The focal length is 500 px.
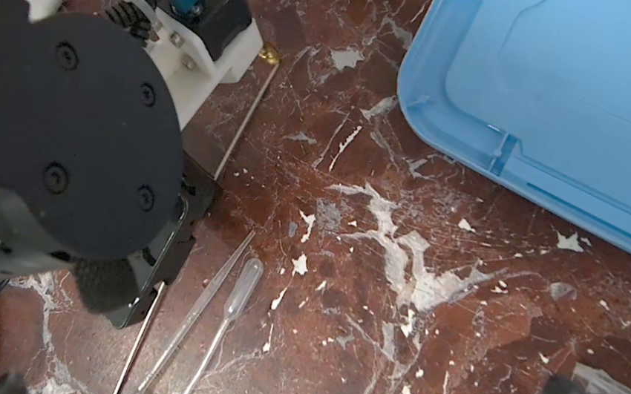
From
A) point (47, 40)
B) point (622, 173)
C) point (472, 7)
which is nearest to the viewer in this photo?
point (47, 40)

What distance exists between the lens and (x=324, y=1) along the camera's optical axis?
0.328 metres

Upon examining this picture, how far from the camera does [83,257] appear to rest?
109 millimetres

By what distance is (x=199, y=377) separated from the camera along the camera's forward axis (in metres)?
0.308

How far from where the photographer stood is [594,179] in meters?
0.271

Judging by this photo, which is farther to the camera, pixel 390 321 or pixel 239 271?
pixel 239 271

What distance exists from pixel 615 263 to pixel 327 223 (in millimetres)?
147

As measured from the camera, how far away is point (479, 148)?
28.7 cm

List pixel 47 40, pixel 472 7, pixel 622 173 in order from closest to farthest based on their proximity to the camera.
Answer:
pixel 47 40 → pixel 622 173 → pixel 472 7

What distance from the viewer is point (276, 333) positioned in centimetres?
30.2

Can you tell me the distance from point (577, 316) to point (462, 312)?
0.054 m

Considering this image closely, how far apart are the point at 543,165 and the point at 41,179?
9.86 inches

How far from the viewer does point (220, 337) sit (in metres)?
0.308

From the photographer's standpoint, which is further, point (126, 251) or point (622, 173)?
point (622, 173)

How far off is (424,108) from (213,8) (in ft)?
0.472

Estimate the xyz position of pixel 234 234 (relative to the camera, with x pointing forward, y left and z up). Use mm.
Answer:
(317, 52, -20)

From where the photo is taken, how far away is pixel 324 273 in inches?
11.86

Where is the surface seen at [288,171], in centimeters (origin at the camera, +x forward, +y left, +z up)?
(31.5, 1.9, 1.6)

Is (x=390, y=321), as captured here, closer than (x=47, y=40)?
No

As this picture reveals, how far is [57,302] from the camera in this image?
0.337 m

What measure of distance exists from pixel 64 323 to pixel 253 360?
0.435 feet

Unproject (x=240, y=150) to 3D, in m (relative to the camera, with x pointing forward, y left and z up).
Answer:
(0.325, 0.050, 0.029)

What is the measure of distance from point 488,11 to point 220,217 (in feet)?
0.664
